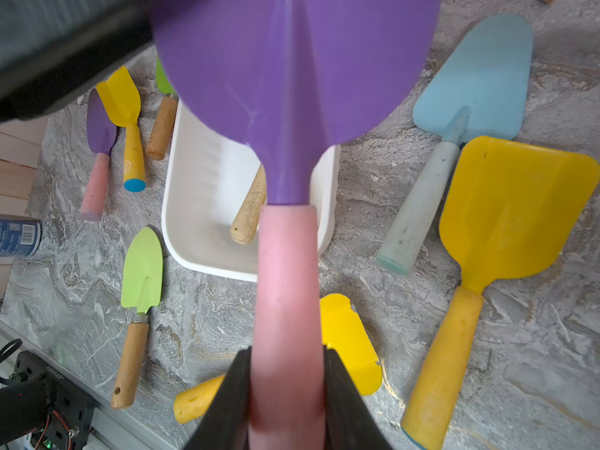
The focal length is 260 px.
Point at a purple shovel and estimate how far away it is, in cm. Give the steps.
Location: (99, 126)
Endpoints: (94, 220), (103, 104)
Span in the image = √((103 - 94)² + (220 - 104)²) = 116 px
Actual span ≈ 18.3 cm
Distance = focal length × actual span / span in the image = 260 × 18.3 / 116 = 41.0 cm
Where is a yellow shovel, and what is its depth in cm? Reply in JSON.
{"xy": [520, 188], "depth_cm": 18.1}
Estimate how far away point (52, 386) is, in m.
0.36
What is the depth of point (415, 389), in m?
0.18
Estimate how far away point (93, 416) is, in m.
0.34
